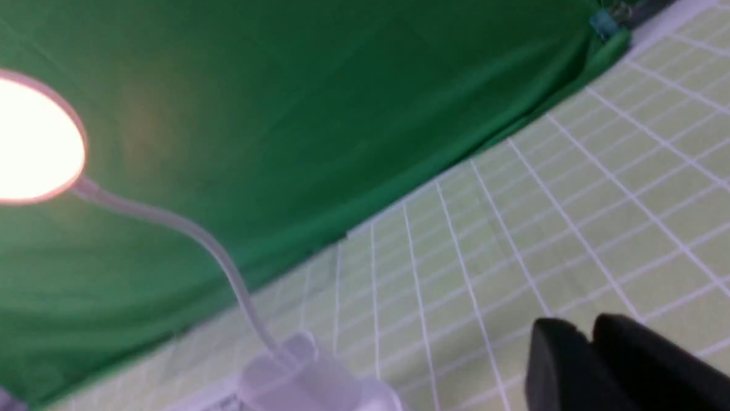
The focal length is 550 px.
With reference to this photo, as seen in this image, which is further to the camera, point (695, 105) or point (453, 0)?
point (453, 0)

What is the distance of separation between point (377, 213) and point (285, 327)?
18.0cm

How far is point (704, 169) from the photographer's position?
40.8cm

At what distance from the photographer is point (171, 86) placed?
60.9 centimetres

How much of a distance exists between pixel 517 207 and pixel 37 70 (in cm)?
51.5

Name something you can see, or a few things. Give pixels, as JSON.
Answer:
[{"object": "lamp", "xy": [21, 134]}]

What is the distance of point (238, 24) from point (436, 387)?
16.06 inches

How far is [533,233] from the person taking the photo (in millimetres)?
475

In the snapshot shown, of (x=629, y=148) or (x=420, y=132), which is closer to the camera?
(x=629, y=148)

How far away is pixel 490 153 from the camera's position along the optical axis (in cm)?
63.6

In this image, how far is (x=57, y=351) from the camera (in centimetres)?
79.7

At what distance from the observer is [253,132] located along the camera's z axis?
0.637 meters

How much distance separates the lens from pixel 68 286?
2.415 feet

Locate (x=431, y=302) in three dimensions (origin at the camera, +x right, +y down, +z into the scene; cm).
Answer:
(5.9, 8.5, 48.8)

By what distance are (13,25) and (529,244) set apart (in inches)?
21.70

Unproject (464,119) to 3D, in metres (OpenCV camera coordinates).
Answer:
(0.117, -0.101, 0.652)

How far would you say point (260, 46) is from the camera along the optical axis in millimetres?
592

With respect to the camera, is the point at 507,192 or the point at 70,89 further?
the point at 70,89
